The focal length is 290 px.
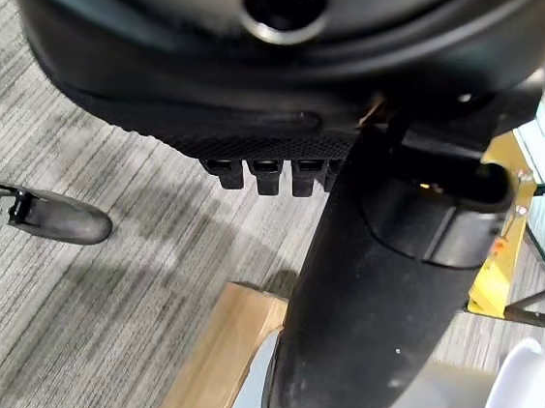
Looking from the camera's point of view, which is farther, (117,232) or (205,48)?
(117,232)

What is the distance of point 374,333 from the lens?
0.224 feet

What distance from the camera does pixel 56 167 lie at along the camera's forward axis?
1.567 ft

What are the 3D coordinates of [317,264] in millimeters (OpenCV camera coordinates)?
(11, 15, 73)

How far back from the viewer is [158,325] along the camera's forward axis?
0.515 meters

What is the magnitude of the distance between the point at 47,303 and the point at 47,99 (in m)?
0.314

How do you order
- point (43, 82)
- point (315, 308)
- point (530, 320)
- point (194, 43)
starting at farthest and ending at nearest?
point (530, 320) → point (43, 82) → point (315, 308) → point (194, 43)

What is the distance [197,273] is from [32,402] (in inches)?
11.65

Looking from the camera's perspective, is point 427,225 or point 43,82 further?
point 43,82

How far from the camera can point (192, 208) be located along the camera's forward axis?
1.831 feet

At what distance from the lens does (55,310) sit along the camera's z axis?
18.24 inches

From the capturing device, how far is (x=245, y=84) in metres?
0.053

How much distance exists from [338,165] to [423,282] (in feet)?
0.240

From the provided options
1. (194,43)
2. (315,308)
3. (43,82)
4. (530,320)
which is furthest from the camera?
(530,320)

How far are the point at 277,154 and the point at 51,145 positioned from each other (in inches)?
20.42

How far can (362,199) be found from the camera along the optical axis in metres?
0.061

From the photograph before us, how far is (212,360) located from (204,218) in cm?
24.8

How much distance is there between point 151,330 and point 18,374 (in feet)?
0.597

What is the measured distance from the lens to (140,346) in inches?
19.75

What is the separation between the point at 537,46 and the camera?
0.043 meters

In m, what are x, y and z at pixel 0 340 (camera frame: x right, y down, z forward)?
(-0.391, 0.198, 0.433)

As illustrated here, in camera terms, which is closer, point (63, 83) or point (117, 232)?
point (63, 83)

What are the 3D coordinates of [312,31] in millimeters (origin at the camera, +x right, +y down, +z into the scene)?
(6, -26, 46)
